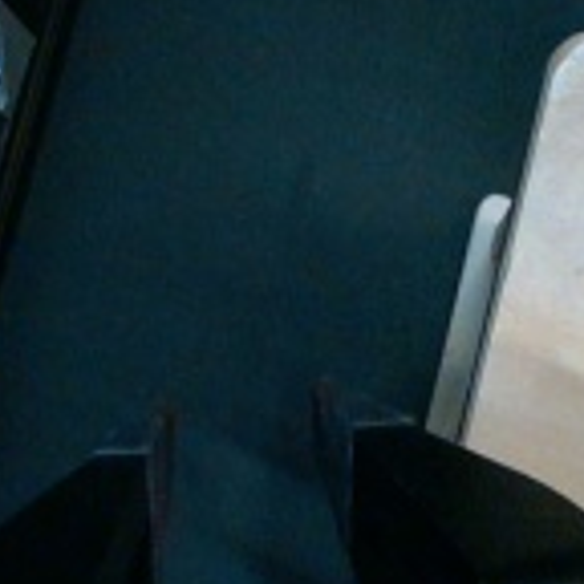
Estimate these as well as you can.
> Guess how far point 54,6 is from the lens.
Estimated at 0.300 m.
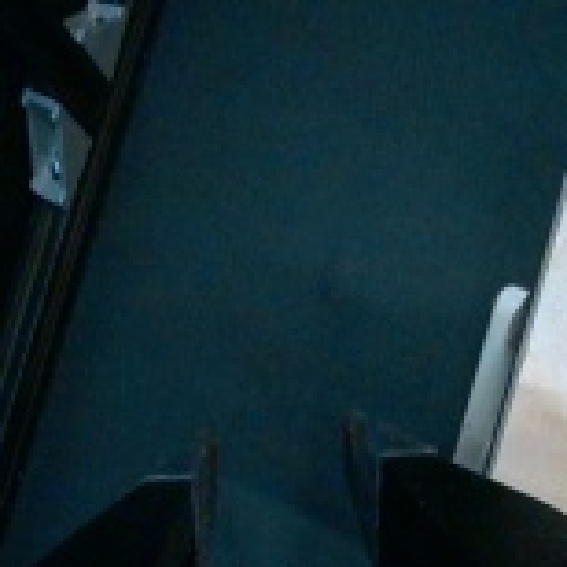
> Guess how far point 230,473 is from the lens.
Estimated at 0.277 m.
